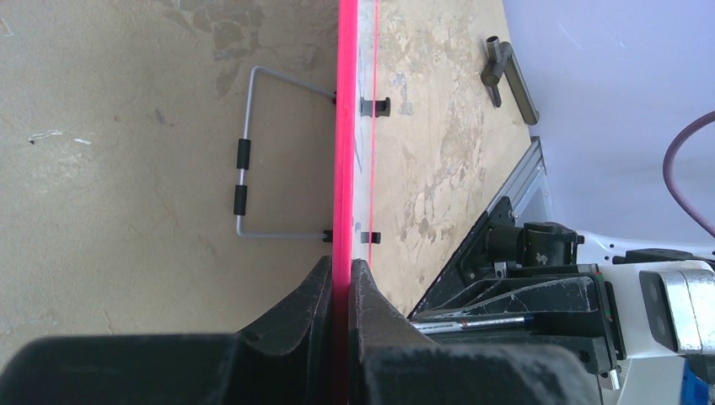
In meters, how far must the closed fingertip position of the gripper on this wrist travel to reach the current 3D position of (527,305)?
0.161

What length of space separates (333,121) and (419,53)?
7.42 inches

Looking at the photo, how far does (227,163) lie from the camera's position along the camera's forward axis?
31.4cm

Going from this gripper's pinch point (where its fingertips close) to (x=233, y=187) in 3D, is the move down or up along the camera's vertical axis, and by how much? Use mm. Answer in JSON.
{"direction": "up", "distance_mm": 40}

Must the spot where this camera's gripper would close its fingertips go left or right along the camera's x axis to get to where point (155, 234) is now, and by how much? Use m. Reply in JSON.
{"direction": "left", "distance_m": 0.153}

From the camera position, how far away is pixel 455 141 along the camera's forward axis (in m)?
0.569

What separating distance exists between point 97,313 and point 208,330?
8.5 cm

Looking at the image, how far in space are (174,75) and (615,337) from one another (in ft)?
1.185

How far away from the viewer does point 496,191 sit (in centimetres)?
67.6

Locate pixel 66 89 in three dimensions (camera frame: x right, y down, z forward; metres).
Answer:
(-0.196, -0.076, 0.236)

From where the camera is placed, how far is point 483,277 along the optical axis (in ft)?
2.092

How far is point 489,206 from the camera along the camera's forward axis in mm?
658

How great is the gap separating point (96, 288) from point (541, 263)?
536 mm

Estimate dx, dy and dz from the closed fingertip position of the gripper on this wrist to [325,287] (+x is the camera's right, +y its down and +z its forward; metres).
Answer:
(-0.003, 0.000, -0.041)

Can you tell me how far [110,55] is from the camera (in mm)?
252

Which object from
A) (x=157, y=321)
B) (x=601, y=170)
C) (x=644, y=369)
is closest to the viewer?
(x=157, y=321)

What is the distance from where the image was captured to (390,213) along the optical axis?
0.470 meters

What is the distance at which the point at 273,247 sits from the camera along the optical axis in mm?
351

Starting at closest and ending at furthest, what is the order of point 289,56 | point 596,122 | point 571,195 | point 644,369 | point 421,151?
point 289,56
point 421,151
point 596,122
point 571,195
point 644,369

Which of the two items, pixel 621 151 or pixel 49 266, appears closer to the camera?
pixel 49 266

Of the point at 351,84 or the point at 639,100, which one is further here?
the point at 639,100

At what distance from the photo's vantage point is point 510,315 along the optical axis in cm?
25.3

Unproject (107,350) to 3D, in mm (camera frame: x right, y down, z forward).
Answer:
(-23, 13, 33)

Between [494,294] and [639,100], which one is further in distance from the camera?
[639,100]

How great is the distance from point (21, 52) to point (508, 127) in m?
0.682

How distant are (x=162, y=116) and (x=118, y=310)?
148 millimetres

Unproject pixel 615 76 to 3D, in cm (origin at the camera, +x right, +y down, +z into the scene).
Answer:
(45.0, -23.0, 63.8)
